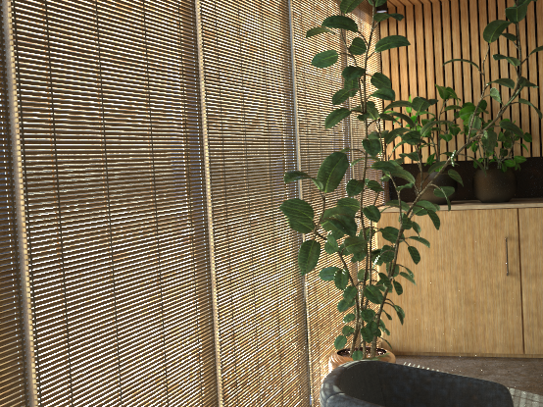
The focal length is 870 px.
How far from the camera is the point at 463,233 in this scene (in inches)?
286

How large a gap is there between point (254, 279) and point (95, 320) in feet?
5.34

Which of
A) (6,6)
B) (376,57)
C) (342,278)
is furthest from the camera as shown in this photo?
(376,57)

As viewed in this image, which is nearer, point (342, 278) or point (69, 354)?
point (69, 354)

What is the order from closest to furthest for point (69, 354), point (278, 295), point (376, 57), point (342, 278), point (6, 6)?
point (6, 6), point (69, 354), point (278, 295), point (342, 278), point (376, 57)

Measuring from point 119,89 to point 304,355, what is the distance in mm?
2648

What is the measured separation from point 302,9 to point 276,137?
1.07 m

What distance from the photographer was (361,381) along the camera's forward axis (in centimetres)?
329

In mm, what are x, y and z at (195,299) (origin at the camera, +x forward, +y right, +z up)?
(3775, -331, -418)

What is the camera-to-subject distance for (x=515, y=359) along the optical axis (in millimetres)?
7146

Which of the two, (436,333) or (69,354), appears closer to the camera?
(69,354)

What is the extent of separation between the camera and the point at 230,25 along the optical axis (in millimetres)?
4320

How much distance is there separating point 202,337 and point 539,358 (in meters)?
4.20

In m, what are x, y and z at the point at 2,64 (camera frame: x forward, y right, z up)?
(2.51, -0.78, 0.40)

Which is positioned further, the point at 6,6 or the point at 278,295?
the point at 278,295

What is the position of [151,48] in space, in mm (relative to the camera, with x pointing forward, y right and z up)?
(3454, -478, 617)

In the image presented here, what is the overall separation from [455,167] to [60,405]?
588cm

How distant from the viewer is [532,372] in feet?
22.0

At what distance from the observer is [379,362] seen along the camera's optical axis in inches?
134

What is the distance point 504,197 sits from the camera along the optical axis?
731 cm

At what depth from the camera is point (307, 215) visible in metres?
4.90

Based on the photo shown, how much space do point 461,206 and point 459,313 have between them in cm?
90

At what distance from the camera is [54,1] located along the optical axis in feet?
9.16
